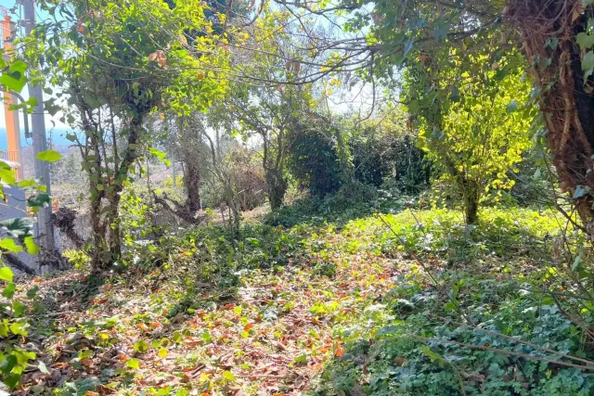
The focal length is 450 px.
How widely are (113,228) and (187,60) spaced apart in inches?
85.7

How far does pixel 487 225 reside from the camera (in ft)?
20.1

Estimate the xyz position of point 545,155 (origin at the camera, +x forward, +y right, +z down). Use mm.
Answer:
(2498, 1377, -237)

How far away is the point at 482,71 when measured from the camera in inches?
126

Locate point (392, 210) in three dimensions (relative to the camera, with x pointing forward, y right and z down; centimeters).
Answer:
(1010, 213, 27)

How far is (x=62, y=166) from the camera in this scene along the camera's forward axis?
8469 mm

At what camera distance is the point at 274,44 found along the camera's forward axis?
4855 millimetres

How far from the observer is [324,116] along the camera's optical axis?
11.5 meters

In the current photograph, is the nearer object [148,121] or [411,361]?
[411,361]

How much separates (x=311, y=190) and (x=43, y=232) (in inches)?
276

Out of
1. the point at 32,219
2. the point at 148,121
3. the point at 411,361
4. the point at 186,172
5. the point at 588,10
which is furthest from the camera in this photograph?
the point at 186,172

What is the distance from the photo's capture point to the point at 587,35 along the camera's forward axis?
6.11 feet

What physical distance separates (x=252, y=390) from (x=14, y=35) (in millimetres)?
4544

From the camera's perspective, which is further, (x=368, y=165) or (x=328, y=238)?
(x=368, y=165)

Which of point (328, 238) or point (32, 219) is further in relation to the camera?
point (328, 238)

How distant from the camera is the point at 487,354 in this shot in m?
2.50

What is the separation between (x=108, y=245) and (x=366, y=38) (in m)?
4.16

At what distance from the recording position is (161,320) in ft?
13.5

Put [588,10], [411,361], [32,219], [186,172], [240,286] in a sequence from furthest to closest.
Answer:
[186,172] > [240,286] > [411,361] > [588,10] > [32,219]

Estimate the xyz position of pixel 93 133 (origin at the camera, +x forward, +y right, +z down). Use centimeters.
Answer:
(508, -230, -73)

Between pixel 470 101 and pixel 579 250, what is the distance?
1556 mm

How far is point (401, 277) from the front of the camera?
13.2 ft

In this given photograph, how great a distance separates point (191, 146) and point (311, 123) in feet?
10.5
